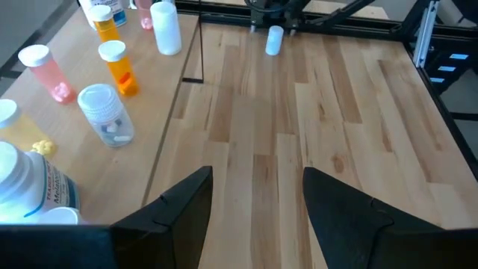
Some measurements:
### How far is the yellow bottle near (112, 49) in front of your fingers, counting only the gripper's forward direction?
approximately 6.9 in

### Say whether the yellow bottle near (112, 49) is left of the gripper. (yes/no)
yes

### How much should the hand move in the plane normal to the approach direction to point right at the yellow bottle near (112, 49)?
5.8 in left and 2.2 in up

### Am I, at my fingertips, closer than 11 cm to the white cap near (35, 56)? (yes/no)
no

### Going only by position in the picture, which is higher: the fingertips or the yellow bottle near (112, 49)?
the yellow bottle near (112, 49)

